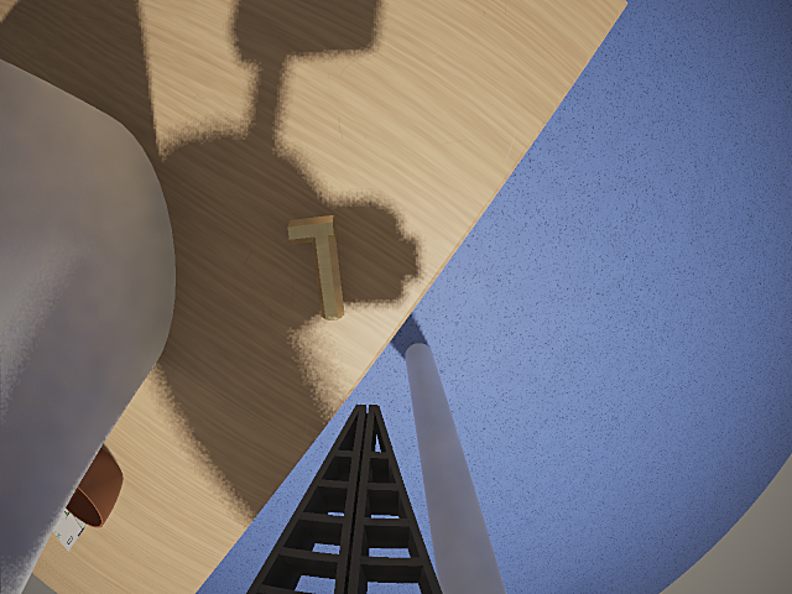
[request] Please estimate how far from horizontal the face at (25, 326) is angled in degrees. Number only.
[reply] 82
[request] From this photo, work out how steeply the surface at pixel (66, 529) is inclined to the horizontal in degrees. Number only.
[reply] 90
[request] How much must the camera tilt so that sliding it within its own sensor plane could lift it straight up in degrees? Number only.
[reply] 74
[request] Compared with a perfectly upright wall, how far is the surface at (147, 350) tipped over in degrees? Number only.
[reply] 10
